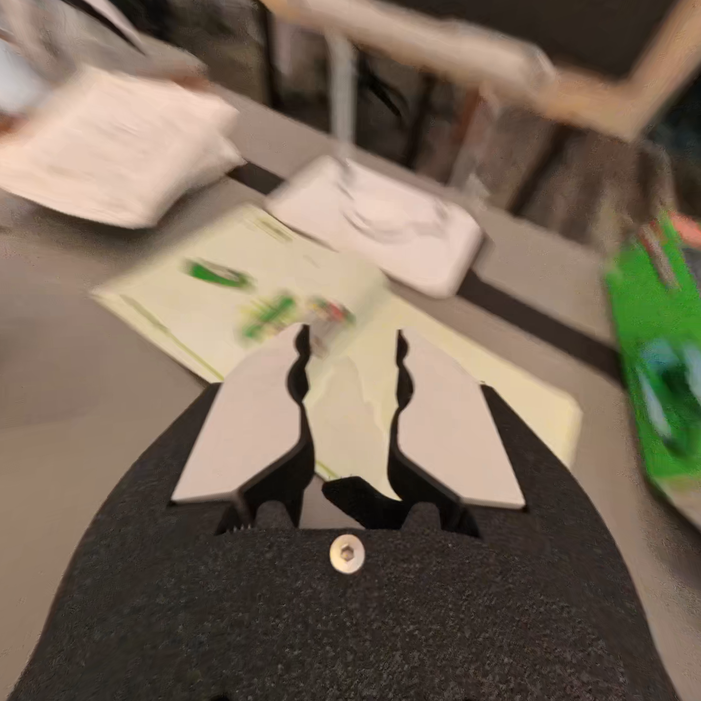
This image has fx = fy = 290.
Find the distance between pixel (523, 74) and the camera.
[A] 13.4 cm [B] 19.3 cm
B
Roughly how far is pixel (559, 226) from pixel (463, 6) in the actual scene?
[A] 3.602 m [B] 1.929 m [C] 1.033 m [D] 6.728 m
B
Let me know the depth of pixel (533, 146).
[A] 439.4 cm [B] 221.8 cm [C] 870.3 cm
B
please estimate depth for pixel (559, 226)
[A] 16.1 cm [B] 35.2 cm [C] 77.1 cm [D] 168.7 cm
D
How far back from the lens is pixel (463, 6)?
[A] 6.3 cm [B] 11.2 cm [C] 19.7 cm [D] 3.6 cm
C
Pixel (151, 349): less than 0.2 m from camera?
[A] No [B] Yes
A
